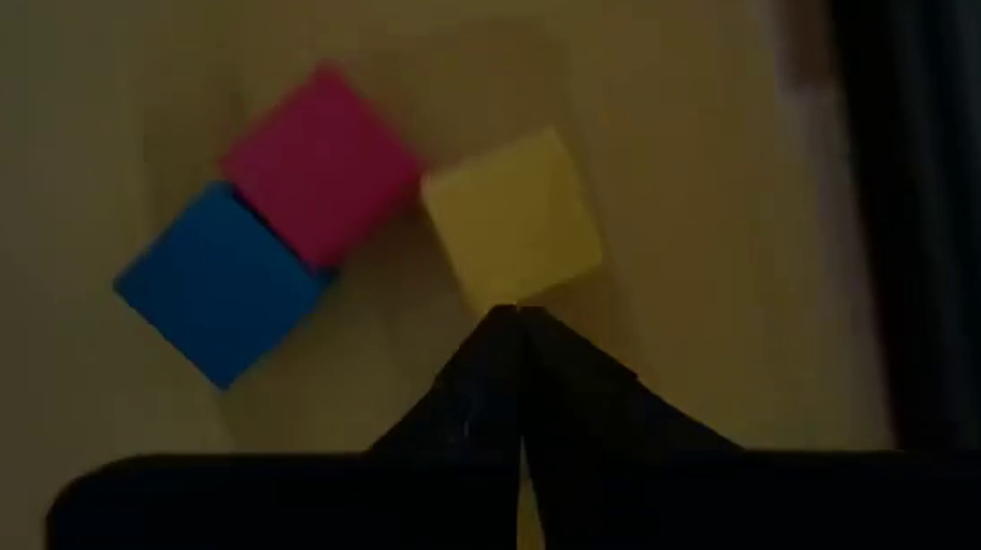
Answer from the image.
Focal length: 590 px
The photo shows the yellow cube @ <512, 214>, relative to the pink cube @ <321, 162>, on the right.
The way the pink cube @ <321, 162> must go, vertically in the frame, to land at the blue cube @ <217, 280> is down.
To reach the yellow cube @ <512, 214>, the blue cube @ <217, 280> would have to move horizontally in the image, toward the right.
